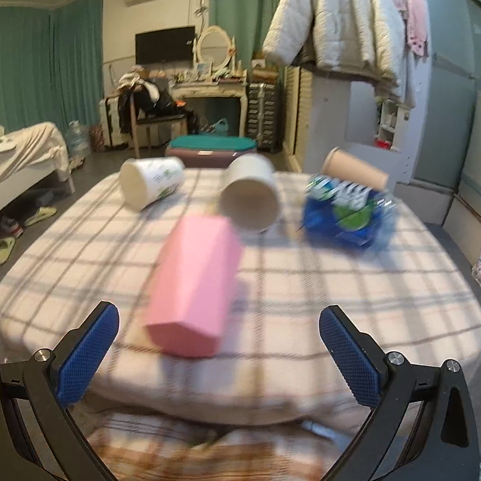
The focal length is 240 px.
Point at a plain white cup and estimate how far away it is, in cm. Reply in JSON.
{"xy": [249, 195], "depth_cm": 25.7}
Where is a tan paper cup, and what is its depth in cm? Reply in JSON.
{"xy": [341, 165], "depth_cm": 28.1}
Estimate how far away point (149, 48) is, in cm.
206.3
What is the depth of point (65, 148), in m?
1.36
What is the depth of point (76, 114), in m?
2.69
